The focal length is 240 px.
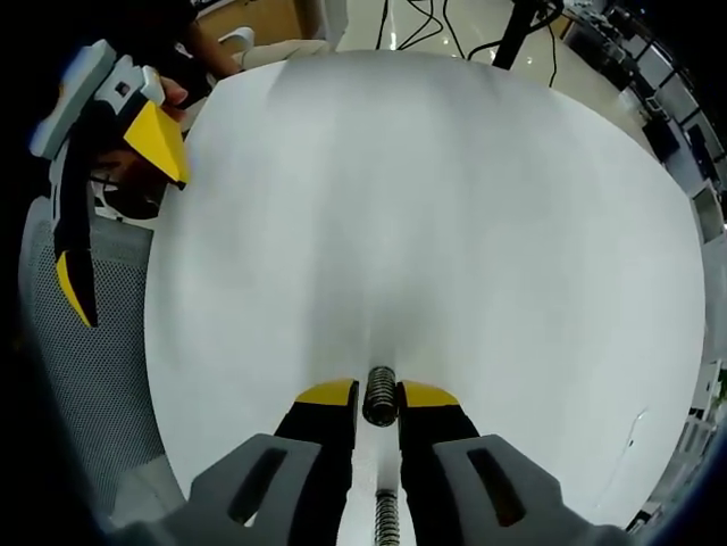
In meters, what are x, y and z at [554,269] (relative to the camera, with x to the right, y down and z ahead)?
(0.143, -0.007, 0.150)

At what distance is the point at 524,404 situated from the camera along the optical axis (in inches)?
5.37

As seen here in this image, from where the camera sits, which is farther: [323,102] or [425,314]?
[323,102]

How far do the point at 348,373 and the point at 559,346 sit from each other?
6.38 inches

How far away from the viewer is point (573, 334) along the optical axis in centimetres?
14.2

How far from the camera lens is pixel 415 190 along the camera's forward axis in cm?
16.0

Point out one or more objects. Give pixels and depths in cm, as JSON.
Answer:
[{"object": "spring", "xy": [381, 398], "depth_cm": 10.0}]

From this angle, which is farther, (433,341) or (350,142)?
(350,142)

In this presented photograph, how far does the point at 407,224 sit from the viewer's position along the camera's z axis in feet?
0.51

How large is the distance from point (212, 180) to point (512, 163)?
10.34 inches

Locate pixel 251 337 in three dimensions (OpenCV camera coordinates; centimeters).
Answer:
(-8.4, 4.1, 14.8)

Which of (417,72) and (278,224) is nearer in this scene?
(278,224)

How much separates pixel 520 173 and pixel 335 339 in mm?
196

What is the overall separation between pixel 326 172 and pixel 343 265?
7.2 centimetres

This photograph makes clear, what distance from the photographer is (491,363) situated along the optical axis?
14.2cm

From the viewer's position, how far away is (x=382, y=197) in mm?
160

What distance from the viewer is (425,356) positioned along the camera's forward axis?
14.4 cm

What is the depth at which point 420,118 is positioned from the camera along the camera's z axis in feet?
0.56
